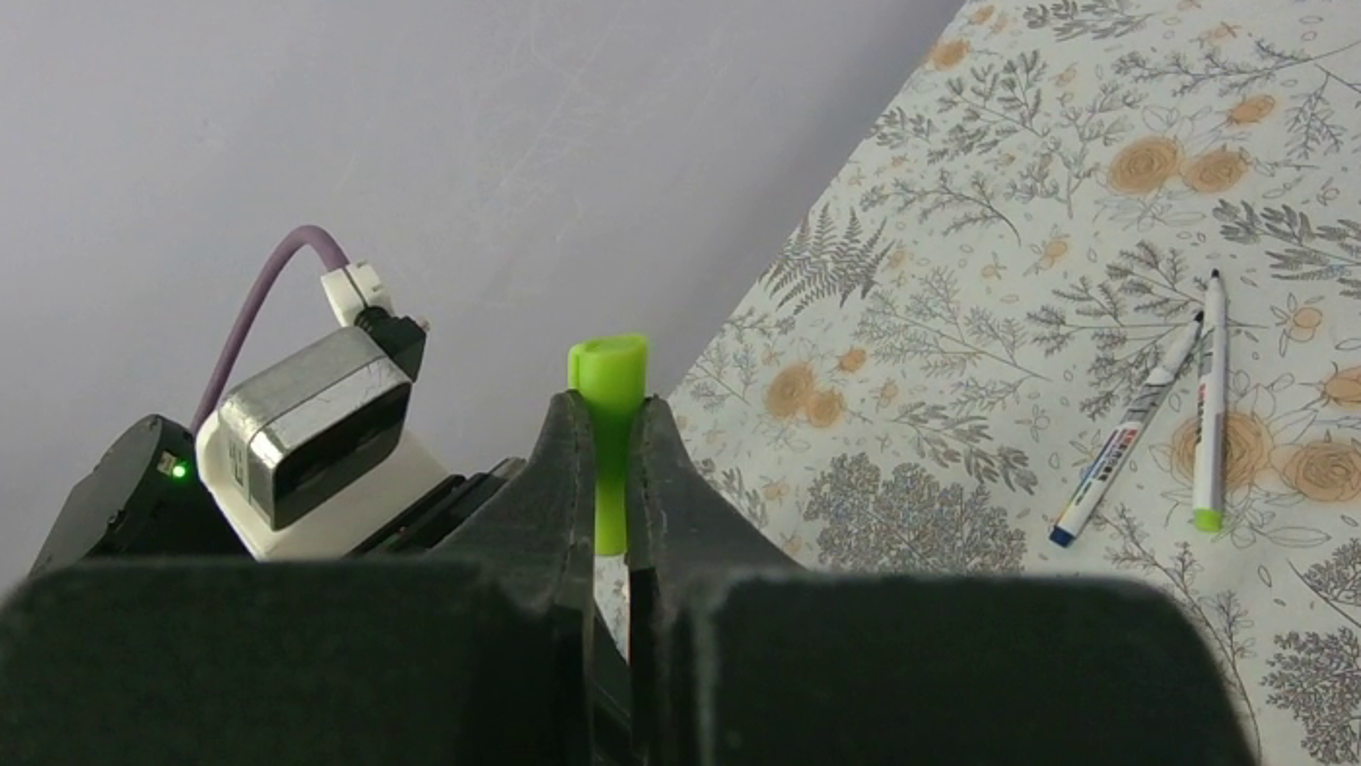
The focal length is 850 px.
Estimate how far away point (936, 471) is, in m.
0.487
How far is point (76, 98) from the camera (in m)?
0.554
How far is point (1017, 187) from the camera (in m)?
0.547
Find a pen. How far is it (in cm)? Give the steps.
Position in the image: (1144, 407)
Endpoints: (1057, 542), (1202, 312)
Apparent size = √((1202 − 1057)² + (542 − 312)²) = 272 px
Real size ≈ 13.6 cm
Depth = focal length × real size / apparent size = 850 × 13.6 / 272 = 42.5 cm
